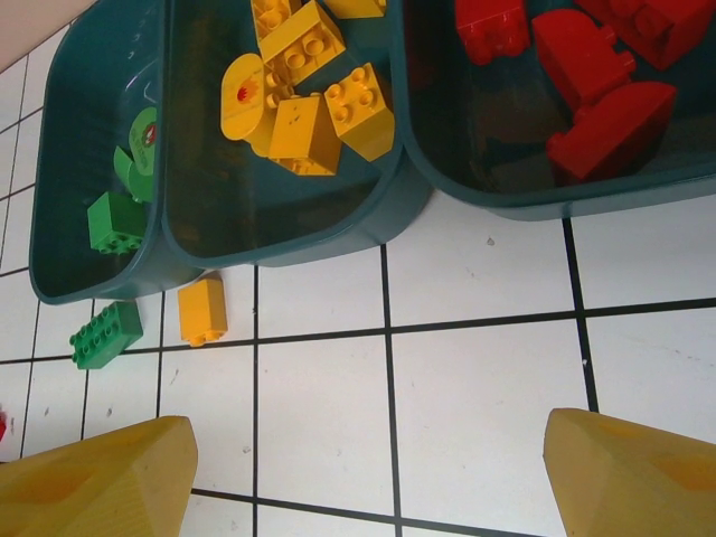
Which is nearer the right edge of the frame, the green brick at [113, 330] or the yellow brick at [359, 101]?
the yellow brick
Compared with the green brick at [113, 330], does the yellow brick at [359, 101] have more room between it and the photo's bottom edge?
yes
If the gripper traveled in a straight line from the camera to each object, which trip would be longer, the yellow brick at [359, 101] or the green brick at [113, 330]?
the green brick
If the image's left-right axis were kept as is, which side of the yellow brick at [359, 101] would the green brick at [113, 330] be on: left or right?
left
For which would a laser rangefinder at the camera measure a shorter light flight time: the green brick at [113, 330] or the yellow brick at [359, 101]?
the yellow brick
